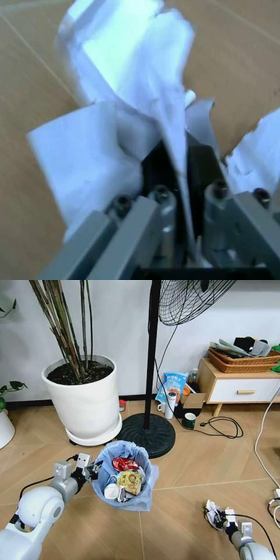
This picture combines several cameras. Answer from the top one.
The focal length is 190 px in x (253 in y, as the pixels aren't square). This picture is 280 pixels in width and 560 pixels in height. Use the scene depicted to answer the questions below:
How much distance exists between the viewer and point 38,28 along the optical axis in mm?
193

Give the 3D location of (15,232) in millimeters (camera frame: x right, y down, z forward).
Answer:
(-84, 47, 134)

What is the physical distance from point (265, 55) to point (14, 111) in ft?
0.689

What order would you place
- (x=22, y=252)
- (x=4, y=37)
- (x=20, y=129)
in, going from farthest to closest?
(x=4, y=37) → (x=20, y=129) → (x=22, y=252)

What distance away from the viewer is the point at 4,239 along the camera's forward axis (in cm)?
13.4

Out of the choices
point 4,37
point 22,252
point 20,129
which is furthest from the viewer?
point 4,37

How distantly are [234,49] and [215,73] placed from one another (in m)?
0.026

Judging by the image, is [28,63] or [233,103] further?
[28,63]

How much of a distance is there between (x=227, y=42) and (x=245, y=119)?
5.6 cm

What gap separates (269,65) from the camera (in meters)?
0.142

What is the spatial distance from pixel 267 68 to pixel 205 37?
0.054 m

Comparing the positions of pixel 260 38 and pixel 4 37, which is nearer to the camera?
pixel 260 38

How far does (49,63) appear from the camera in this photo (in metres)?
0.177

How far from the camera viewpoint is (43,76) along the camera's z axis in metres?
0.173

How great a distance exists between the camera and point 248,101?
0.444 ft

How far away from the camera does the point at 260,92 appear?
13.6 centimetres

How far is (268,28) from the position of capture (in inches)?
6.03

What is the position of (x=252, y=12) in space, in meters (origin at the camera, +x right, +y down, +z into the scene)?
(0.101, -0.086, 0.161)

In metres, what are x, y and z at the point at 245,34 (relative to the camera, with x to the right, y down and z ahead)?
(0.091, -0.068, 0.155)

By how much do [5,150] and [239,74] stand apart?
7.44 inches

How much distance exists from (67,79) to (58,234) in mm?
95

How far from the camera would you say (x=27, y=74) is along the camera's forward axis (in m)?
0.176

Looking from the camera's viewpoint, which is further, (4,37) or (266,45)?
(4,37)
